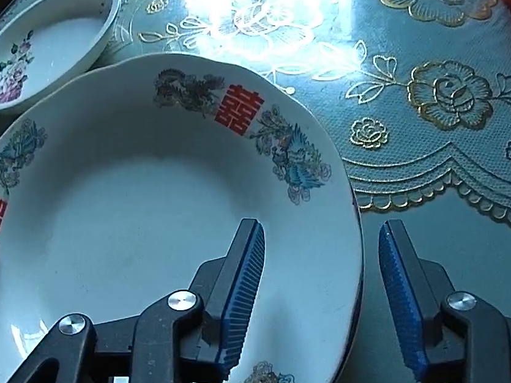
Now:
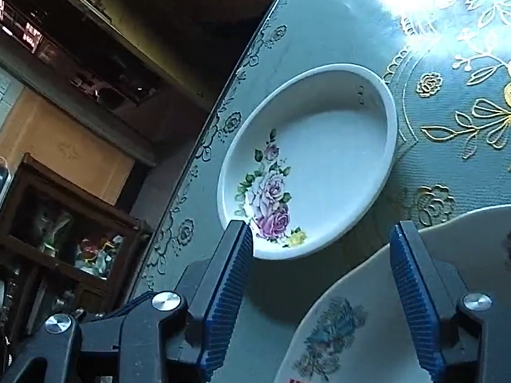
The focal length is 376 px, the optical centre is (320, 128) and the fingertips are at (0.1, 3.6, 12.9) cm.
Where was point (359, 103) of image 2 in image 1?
[99, 12]
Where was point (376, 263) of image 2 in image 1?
[60, 95]
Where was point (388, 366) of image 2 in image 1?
[58, 190]
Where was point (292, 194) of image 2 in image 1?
[28, 76]
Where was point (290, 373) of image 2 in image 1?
out of view
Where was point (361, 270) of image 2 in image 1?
[49, 99]
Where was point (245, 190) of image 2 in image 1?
out of view
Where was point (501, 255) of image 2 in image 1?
[152, 92]
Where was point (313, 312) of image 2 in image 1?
[8, 132]
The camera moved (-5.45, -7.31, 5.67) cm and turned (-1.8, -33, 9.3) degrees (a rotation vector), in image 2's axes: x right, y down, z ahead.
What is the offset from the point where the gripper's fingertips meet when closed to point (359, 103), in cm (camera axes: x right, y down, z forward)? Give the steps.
Same point in image 1: (99, 12)
Lens distortion: too large to triangulate
Estimated depth ≈ 27.3 cm
Right of the camera = (x - centre x) × depth / focal length = (359 - 320) × 27.3 / 376 = 2.8 cm
Down from the camera = (y - centre y) × depth / focal length = (103 - 128) × 27.3 / 376 = -1.8 cm
From the fingertips = (right, down, depth) - fingertips = (2.8, -1.8, 27.3) - (0.1, 3.6, 12.9) = (2.7, -5.4, 14.4) cm
Between the fingers? no
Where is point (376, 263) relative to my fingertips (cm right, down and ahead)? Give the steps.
Same point in image 1: (60, 95)
Lens distortion: significant, but it mostly cancels in the depth
With the camera's turn undone = (60, 95) rotated by (1.8, 33, -9.3) degrees = (306, 109)
Parallax in y = 109 - 263 = -154 px
Pixels from centre = 109 - 128 = -19 px
Depth = (focal length × move down - pixels from centre × move ahead) / parallax = (376 × (-7.31) - (-19) × 5.67) / (-154) = (-2748.56 - (-107.73)) / (-154) = -2640.83 / (-154) = 17.1 cm
Right of the camera ≈ 2.7 cm
Down from the camera ≈ 6.5 cm
From the fingertips = (right, down, depth) - fingertips = (2.7, 6.5, 17.1) - (0.1, 3.6, 12.9) = (2.6, 2.9, 4.2) cm
Between the fingers? no
